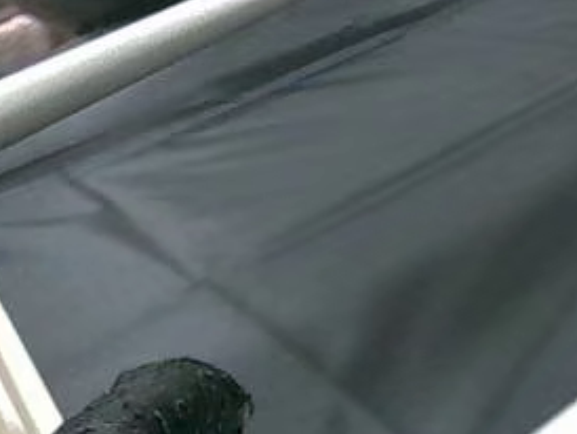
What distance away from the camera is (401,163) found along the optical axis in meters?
0.43

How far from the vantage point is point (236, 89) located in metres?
0.66

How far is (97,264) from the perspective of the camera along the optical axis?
43.1 cm

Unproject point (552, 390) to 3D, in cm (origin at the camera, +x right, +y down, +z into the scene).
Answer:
(7.4, 4.9, 23.5)

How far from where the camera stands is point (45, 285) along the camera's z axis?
1.399ft

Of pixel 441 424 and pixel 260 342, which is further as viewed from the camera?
pixel 260 342

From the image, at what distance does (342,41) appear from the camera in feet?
2.29

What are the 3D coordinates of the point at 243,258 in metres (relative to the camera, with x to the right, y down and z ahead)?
(-0.020, 0.019, 0.388)

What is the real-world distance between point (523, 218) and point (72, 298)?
0.657ft

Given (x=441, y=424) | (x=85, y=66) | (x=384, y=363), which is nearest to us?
(x=441, y=424)

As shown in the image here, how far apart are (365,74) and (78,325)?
11.59 inches

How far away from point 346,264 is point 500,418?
0.13 m

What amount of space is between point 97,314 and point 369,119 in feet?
0.67

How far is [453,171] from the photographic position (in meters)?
0.40

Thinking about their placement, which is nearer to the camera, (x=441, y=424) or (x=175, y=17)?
(x=441, y=424)

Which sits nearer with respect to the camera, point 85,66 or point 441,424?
point 441,424

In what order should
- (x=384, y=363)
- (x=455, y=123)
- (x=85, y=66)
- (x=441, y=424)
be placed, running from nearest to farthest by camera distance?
1. (x=441, y=424)
2. (x=384, y=363)
3. (x=455, y=123)
4. (x=85, y=66)

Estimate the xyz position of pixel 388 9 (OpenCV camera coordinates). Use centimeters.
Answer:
(8.4, -17.4, 74.6)

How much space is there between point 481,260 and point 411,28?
0.39 meters

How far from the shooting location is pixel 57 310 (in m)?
0.39

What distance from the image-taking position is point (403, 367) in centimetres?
27.0

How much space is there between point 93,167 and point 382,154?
218 millimetres

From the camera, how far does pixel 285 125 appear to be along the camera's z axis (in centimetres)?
54.3
